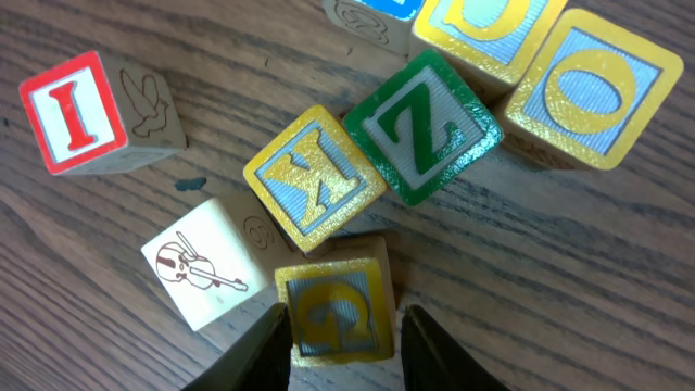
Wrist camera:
(1) Split the photo with one vertical cut so the pale wooden block at (215, 255) and the green-printed cube at (424, 128) land in different parts: is the pale wooden block at (215, 255) in the left or right part?
Solution: Left
(2) After turning this image 90 degrees to the left, is the pale wooden block at (215, 255) in the bottom or top half?
Solution: Bottom
